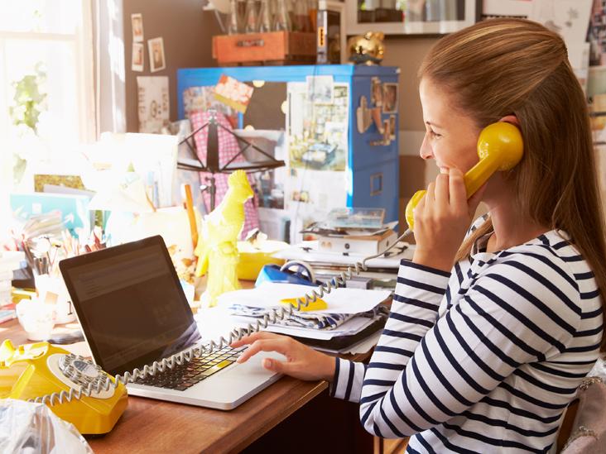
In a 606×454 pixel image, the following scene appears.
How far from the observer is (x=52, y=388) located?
47.0 inches

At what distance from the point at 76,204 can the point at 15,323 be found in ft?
1.40

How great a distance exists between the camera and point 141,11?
2.76 m

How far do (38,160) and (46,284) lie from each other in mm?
865

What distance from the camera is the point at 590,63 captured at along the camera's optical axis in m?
3.20

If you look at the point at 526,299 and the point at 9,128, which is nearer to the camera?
the point at 526,299

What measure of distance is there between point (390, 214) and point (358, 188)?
0.35m

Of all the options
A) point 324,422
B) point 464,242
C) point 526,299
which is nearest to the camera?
point 526,299

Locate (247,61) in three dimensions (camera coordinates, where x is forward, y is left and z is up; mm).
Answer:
(2926, 192, 576)

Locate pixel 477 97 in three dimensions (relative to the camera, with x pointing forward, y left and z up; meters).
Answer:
(1.21, -0.25, 0.19)

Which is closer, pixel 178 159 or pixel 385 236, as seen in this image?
pixel 385 236

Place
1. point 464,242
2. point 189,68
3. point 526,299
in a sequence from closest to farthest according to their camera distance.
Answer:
point 526,299 → point 464,242 → point 189,68

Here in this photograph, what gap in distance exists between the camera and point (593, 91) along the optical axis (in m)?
3.22

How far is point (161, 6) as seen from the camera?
287 cm

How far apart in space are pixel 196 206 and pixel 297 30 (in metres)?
0.72

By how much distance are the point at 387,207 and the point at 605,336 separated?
71.9 inches

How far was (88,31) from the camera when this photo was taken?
8.71 feet

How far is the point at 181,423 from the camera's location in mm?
1205

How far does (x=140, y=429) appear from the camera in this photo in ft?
3.90

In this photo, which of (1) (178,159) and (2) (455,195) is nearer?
(2) (455,195)

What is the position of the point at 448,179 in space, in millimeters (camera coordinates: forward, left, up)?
(1234, -213, 69)

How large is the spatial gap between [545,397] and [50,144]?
1904mm

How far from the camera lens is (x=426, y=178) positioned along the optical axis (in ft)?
11.0
